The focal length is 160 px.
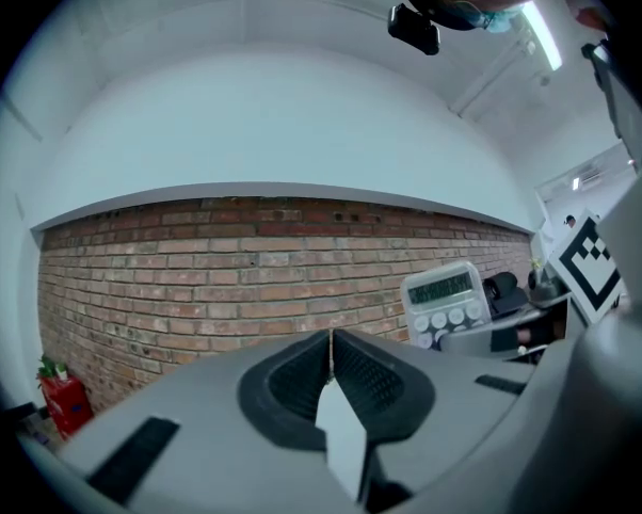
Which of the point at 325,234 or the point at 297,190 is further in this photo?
the point at 325,234

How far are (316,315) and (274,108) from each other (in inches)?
34.04

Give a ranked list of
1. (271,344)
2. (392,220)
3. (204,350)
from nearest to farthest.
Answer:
1. (271,344)
2. (204,350)
3. (392,220)

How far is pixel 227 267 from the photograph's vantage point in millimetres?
522

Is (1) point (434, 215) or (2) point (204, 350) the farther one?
(1) point (434, 215)

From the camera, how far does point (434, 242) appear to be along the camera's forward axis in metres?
0.737

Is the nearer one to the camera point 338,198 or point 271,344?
point 271,344

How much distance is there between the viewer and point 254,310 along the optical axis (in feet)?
1.682

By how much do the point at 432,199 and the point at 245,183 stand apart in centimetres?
76.1

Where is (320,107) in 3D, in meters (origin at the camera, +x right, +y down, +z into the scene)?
(-0.010, -0.696, 0.582)

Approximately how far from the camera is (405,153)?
63.9 centimetres

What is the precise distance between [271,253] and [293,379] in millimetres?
528

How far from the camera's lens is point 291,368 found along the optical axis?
0.065m

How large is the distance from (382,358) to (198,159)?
27.18 inches

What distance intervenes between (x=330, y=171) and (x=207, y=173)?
411mm

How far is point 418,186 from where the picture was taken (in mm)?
609

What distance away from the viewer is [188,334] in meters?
0.446

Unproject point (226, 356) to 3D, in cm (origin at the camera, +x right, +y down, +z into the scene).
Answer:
(-4.4, 4.7, 6.3)

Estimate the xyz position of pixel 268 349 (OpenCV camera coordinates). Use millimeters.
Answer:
(-27, 47, 74)

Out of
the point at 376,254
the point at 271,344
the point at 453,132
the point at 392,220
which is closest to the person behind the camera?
the point at 271,344

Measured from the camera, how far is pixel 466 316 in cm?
12.7

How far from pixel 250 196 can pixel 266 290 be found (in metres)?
0.364

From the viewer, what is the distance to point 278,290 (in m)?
0.543
